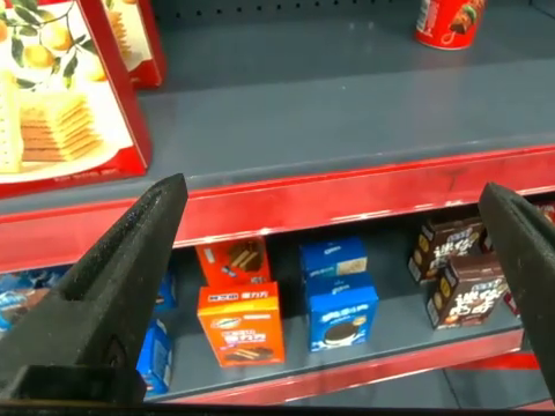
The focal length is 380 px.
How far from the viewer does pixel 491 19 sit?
45.7 centimetres

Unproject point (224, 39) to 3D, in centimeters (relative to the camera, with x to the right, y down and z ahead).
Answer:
(-5.9, -18.7, 42.9)

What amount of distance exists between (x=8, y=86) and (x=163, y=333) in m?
0.440

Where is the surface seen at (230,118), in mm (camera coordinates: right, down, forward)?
(-39, -74, 319)

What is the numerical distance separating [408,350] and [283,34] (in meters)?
0.493

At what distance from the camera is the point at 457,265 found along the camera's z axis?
1.746 ft

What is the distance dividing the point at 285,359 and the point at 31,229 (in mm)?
427

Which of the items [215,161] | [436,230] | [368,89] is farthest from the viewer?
[436,230]

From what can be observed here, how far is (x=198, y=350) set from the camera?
603 millimetres

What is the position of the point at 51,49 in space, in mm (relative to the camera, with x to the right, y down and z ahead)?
(-115, -81, 201)

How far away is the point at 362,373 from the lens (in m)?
0.590

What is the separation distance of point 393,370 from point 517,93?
450 mm

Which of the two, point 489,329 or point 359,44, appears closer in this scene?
point 359,44

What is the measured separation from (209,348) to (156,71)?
42.8 cm

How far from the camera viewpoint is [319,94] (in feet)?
1.124

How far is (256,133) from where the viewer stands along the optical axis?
302 mm

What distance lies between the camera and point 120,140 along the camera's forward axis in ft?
0.810

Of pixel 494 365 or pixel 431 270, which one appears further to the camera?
pixel 494 365

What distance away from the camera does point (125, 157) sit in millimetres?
257

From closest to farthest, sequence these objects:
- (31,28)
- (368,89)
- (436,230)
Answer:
1. (31,28)
2. (368,89)
3. (436,230)

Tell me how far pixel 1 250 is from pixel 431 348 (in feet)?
1.882

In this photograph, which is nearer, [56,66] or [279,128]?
[56,66]

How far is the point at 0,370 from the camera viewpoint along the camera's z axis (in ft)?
0.227
